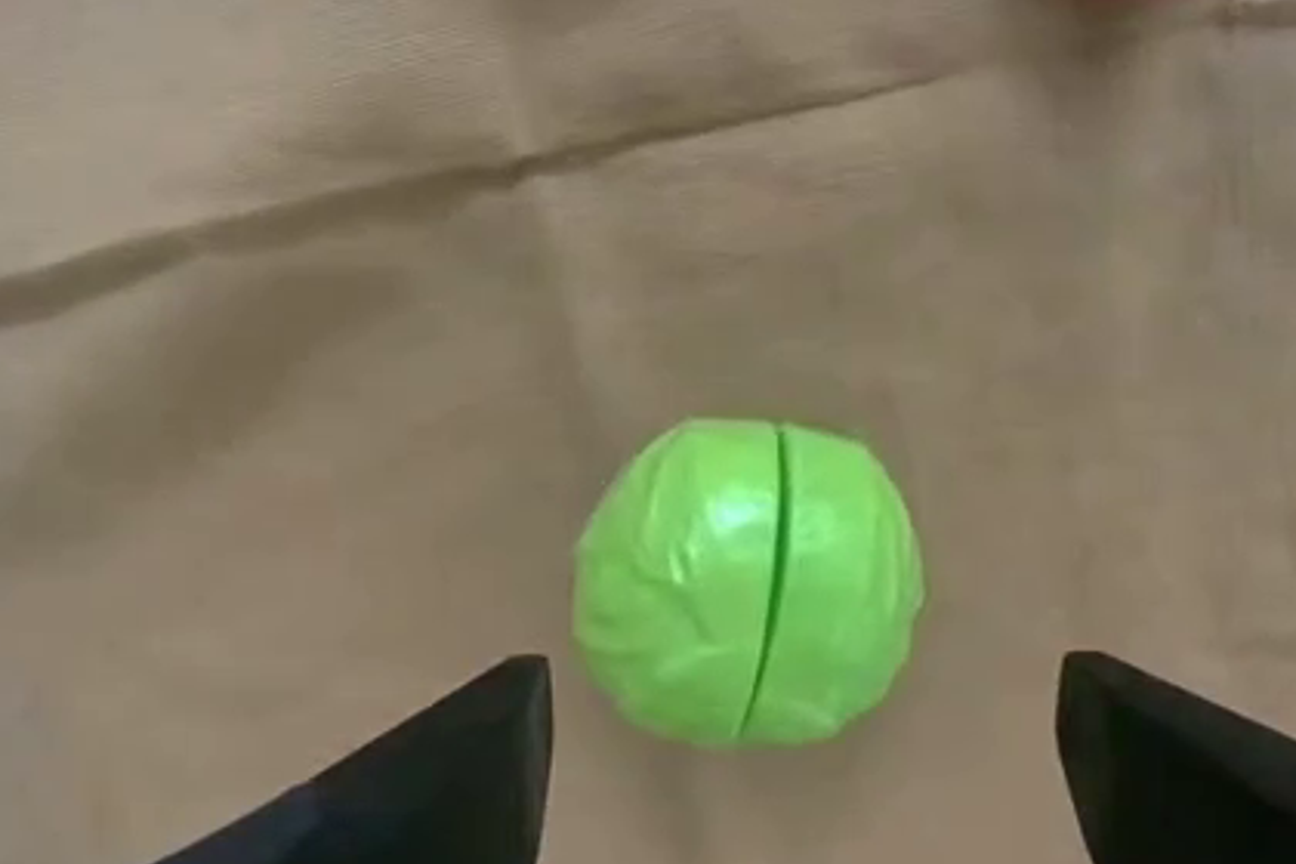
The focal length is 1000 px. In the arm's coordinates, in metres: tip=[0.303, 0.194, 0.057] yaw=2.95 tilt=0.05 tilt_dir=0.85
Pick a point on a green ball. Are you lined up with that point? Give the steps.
Green ball: at (751, 584)
Where the gripper would land: (809, 602)
Gap right in the image ~ -0.008 m
Gap up in the image ~ 0.003 m
Image right, in the arm's axes = (cos(yaw), sin(yaw)) = (cos(2.95), sin(2.95)) = (-0.982, 0.190)
Image up, in the arm's axes = (-sin(yaw), cos(yaw)) = (-0.190, -0.982)
Move = gap right * image right + gap up * image up = -0.008 * (-0.982, 0.190) + 0.003 * (-0.190, -0.982) = (0.007, -0.004) m
Goal = tip + move = (0.303, 0.194) + (0.007, -0.004) = (0.310, 0.190) m
Distance to move = sqrt(0.007**2 + (-0.004)**2) = 0.008 m
Lined up (within 0.02 m)? 0.008 < 0.02, so yes
